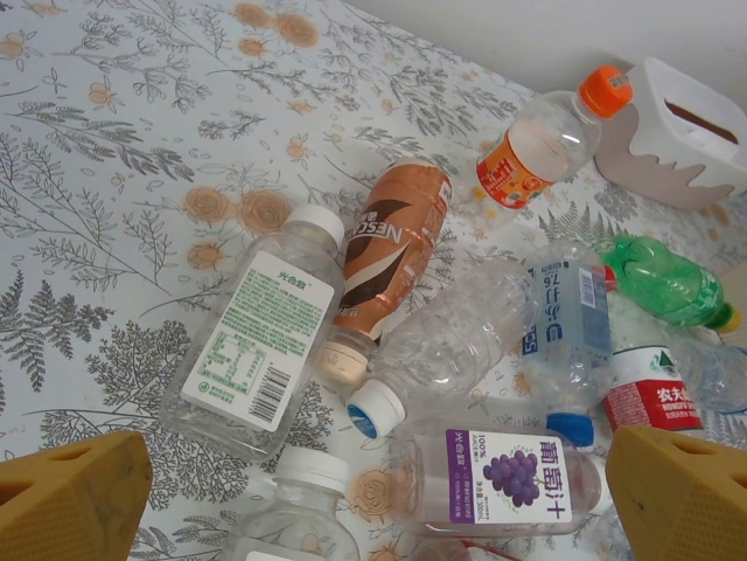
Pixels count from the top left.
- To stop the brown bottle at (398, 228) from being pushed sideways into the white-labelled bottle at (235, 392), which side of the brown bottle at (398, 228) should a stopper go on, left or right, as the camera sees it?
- Left.
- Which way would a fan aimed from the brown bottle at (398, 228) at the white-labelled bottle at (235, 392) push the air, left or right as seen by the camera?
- Left.
